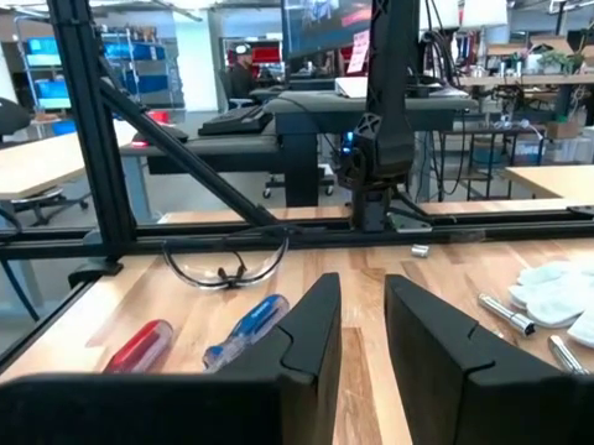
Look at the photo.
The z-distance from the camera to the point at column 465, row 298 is 1.4 ft.
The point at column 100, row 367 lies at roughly 1.2 ft from the camera.
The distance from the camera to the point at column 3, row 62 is 12.4 ft.
